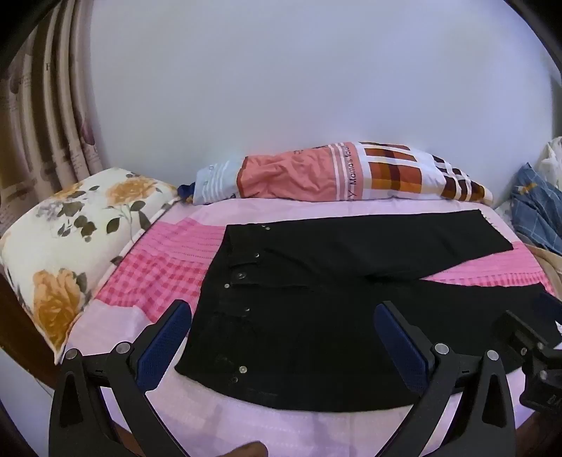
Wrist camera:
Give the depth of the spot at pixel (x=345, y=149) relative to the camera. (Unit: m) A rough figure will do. 0.56 metres.
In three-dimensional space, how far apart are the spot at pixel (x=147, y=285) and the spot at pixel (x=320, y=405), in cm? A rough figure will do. 35 centimetres.
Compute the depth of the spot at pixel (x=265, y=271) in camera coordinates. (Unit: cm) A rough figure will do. 36 centimetres.
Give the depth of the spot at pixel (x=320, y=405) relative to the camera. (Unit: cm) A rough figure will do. 19 centimetres.
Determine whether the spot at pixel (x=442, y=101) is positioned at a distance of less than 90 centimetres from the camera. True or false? True.
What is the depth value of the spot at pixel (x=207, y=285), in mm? 359 millimetres.
